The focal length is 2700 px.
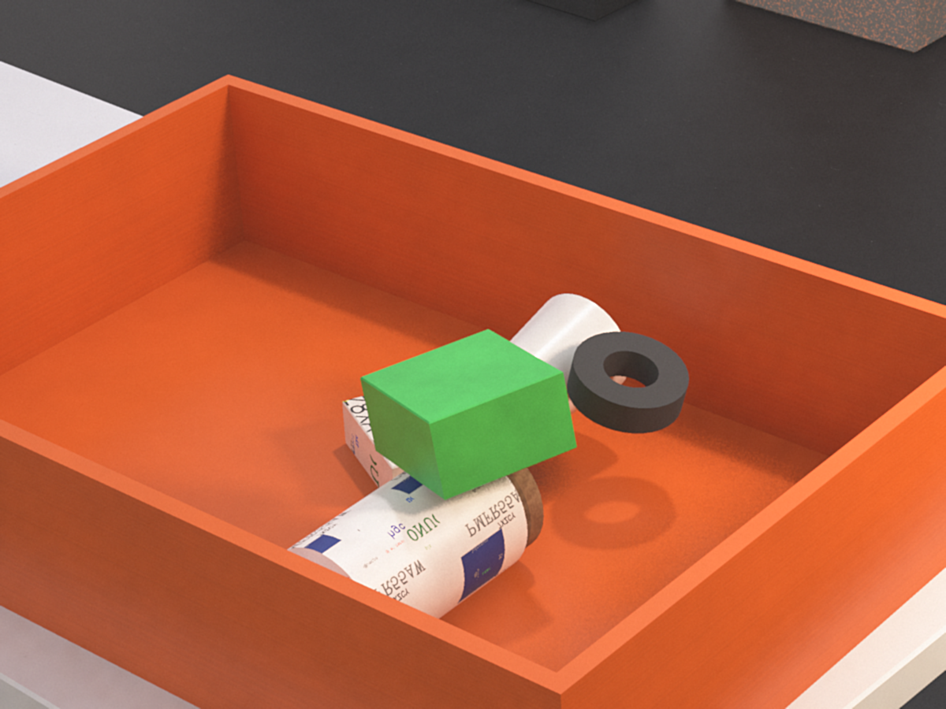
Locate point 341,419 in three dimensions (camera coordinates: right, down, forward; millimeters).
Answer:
(-80, 40, 1645)

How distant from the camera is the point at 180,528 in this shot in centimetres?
135.0

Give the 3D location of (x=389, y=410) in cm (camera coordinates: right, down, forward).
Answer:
(-4.4, 3.0, 144.1)

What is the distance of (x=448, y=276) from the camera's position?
5.689ft

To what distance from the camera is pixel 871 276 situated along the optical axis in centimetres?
324.9

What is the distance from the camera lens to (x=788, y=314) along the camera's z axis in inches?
61.26

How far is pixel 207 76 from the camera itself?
12.646 ft

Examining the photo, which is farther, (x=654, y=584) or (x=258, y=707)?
(x=654, y=584)

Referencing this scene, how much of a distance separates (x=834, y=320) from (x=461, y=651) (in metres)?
0.393

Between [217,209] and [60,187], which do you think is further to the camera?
[217,209]

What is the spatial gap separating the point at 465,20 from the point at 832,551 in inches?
105.61

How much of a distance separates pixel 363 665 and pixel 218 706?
13.1 cm

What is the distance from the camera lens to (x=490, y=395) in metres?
1.413

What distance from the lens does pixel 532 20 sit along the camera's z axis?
3.967 metres

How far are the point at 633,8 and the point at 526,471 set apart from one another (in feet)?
8.503

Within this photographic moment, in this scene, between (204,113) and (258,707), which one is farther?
(204,113)

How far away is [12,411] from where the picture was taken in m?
1.673

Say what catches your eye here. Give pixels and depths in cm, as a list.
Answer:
- box (468, 413): 140.5 cm
